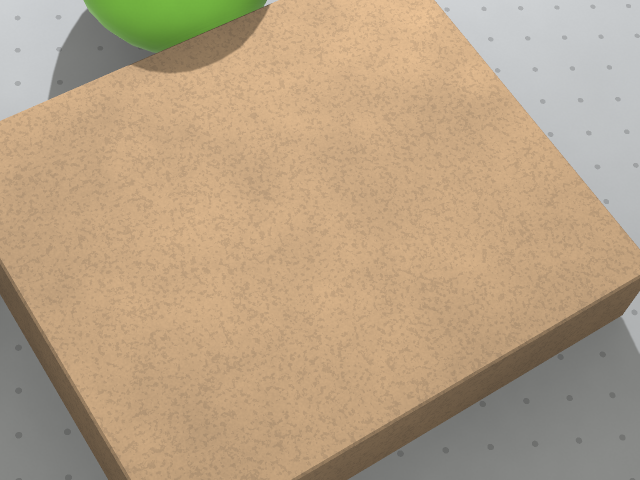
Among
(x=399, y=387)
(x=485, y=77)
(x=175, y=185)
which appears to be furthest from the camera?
(x=485, y=77)

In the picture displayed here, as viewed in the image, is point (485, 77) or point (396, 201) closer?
point (396, 201)

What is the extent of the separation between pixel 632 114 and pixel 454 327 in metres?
0.14

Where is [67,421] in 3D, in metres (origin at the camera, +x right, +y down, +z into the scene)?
(-0.081, 0.058, 0.414)

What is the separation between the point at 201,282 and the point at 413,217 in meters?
0.07

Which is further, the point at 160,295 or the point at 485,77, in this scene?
the point at 485,77

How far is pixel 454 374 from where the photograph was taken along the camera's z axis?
39.7cm

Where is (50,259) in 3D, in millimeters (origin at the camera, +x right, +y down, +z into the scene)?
(-84, 6, 401)

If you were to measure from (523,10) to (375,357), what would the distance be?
0.19 metres

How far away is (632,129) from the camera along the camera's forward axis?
19.54 inches

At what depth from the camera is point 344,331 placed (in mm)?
400

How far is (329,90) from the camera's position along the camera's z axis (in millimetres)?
444

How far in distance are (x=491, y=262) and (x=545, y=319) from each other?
2.5 cm

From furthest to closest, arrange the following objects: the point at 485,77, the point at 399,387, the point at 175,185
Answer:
the point at 485,77 > the point at 175,185 > the point at 399,387

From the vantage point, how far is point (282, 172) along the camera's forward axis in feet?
1.40

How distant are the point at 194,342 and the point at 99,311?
0.101 feet

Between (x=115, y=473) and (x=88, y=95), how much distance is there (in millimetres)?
128

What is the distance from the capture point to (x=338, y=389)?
390 millimetres

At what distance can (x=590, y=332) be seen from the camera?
447 mm

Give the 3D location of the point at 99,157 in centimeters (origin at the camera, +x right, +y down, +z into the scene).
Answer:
(-7.2, -2.7, 42.1)

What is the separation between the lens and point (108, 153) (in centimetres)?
42.2

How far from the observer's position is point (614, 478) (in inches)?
16.75
